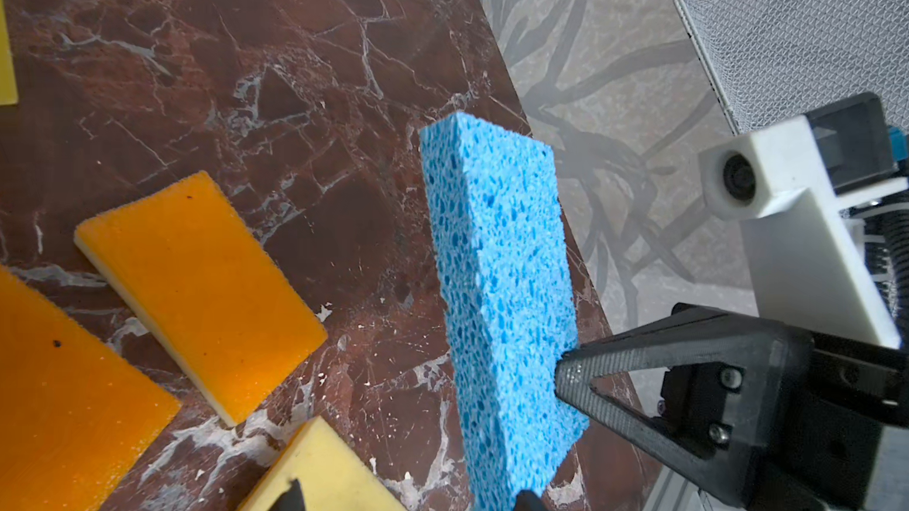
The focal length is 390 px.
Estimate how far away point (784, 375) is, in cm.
14.2
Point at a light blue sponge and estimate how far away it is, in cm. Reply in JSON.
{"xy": [489, 168], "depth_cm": 13.1}
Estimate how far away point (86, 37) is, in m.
0.225
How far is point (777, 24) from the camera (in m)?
0.414
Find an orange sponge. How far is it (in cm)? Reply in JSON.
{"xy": [173, 249], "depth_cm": 20.3}
